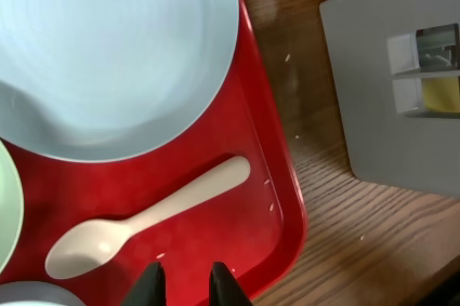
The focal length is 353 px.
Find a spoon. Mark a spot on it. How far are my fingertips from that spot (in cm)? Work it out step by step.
Where the fingertips would meet: pixel (187, 280), depth ≈ 9.5 cm
Spoon: pixel (146, 219), depth ≈ 24.3 cm
Ahead = object depth − fingertip depth = 24.3 − 9.5 = 14.8 cm
Right of the fingertips ≈ -2.9 cm
Down from the fingertips ≈ 1.1 cm
Total distance = √(ahead² + right² + down²) = √(14.8² + (-2.9)² + 1.1²) = 15.1 cm
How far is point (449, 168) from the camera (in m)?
0.241
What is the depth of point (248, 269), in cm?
29.2
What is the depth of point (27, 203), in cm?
21.9
